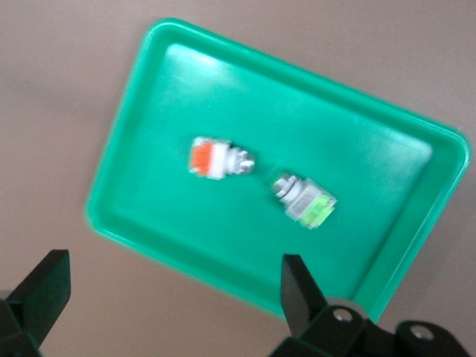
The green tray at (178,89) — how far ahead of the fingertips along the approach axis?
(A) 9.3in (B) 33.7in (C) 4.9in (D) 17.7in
A
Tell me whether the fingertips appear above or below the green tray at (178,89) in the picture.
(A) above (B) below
B
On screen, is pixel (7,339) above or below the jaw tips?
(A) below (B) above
A
